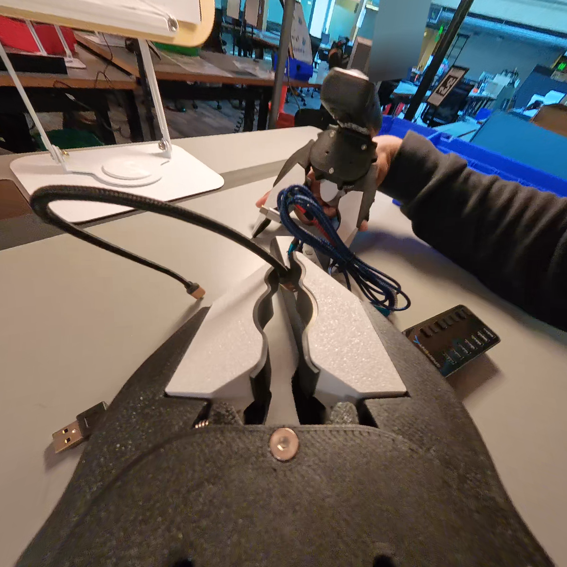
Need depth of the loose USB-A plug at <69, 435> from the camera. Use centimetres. About 14.0 centimetres
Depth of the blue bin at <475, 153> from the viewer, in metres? About 0.508 metres
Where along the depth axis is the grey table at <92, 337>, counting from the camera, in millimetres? About 185 millimetres
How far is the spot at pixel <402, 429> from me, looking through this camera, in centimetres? About 5.7 centimetres
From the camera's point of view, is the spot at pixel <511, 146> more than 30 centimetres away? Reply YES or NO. YES
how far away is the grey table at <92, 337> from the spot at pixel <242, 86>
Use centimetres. About 213.5 centimetres
